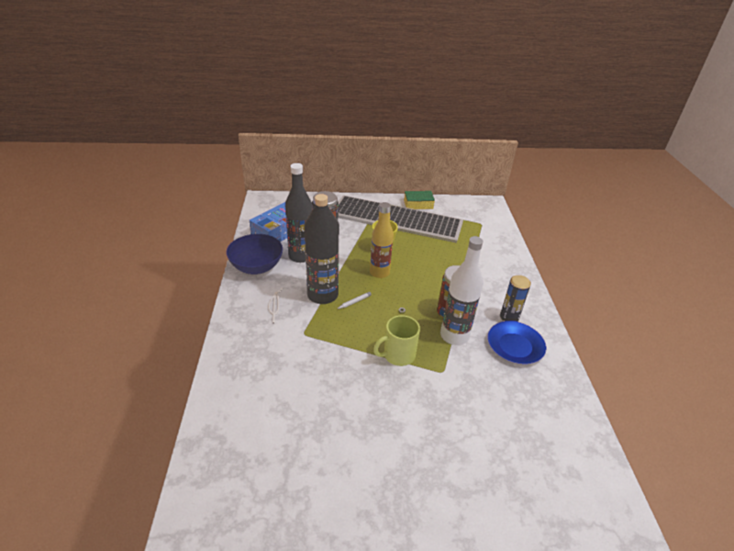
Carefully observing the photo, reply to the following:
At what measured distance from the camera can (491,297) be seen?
1422 millimetres

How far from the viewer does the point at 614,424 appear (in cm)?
194.7

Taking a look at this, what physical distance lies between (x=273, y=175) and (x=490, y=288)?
34.03 inches

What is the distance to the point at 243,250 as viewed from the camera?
150.1 centimetres

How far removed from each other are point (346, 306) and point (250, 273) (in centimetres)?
29.3

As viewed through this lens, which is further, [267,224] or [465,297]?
[267,224]

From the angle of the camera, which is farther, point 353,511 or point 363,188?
point 363,188

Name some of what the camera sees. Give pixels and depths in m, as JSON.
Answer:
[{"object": "mug", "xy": [397, 346], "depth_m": 1.173}, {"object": "bottle", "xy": [463, 297], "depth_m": 1.173}, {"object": "keyboard", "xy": [403, 219], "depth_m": 1.684}]

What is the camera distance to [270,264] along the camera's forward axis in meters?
1.406

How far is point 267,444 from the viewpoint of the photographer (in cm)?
103.8

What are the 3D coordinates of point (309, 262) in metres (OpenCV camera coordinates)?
(-0.148, -0.034, 1.291)

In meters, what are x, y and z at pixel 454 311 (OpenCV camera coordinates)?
(0.212, 0.088, 1.212)

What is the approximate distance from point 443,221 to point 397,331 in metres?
0.573

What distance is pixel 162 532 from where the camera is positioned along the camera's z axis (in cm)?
89.6

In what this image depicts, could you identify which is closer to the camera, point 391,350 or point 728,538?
point 391,350

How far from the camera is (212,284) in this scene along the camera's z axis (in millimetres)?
2469

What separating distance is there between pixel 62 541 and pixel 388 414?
1180 mm

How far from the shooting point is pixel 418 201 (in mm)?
1744
